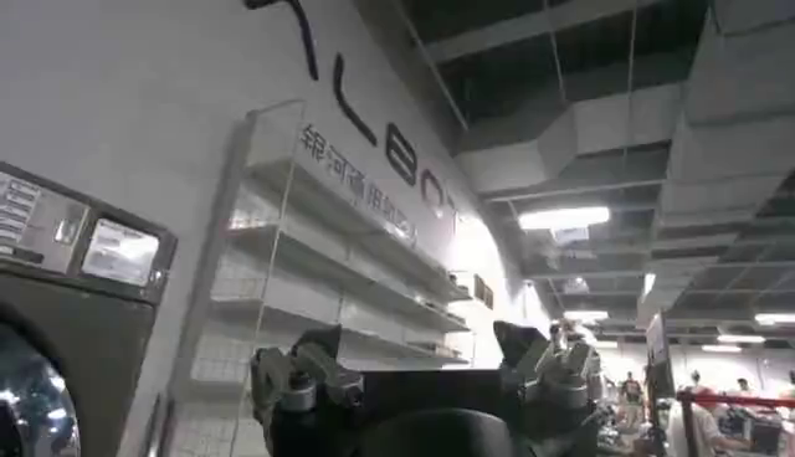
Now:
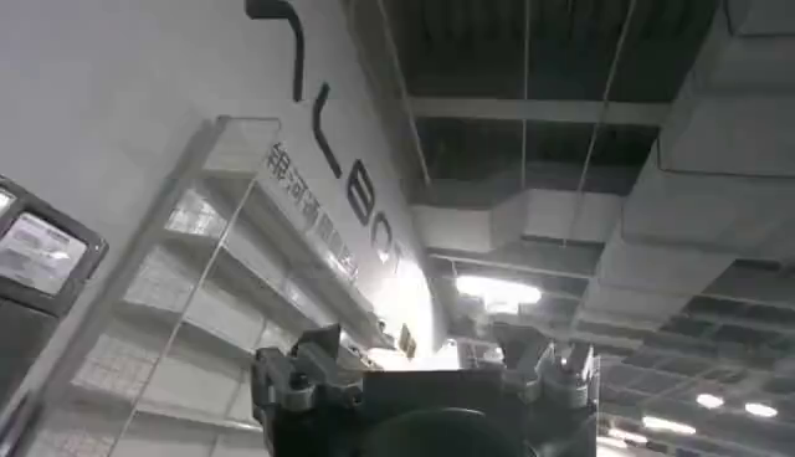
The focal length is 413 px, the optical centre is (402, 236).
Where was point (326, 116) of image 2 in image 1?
[347, 86]
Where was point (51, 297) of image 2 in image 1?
[142, 289]
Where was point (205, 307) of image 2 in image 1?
[282, 291]
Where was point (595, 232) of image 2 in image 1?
[657, 131]
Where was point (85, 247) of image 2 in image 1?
[158, 241]
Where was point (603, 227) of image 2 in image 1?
[664, 123]
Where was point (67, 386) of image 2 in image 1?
[188, 383]
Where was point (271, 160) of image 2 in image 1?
[307, 144]
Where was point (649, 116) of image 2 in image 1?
out of view
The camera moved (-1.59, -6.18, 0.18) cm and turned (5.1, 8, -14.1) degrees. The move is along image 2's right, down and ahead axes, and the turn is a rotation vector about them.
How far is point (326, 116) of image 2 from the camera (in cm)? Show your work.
In image 1: (347, 86)
Lens distortion: small
Without the rotation = (347, 86) rotated by (-5.1, -8, 14.1) degrees = (324, 108)
Shift in y = 108 − 116 = -8 px, too small to triangulate
Estimated depth ≈ 315.0 cm
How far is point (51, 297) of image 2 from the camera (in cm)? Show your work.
In image 1: (142, 289)
Lens distortion: small
Without the rotation = (142, 289) rotated by (-5.1, -8, 14.1) degrees = (40, 254)
Shift in y = 254 − 297 = -43 px
Pixels from centre = 254 − 236 = 18 px
Depth = (focal length × move down − pixels from centre × move ahead) ÷ shift = (413 × (-6.18) − 18 × 0.18) ÷ (-43) = (-2552.34 − 3.24) ÷ (-43) = -2555.58 ÷ (-43) = 59.4 cm
